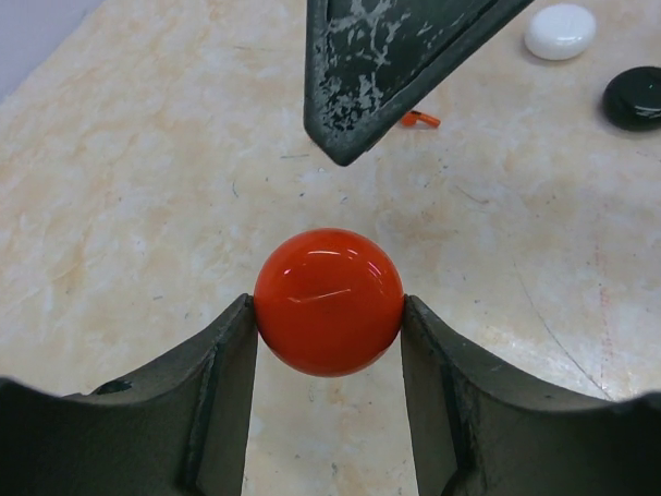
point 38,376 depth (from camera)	306 millimetres
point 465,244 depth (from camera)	283 millimetres
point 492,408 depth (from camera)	69 millimetres
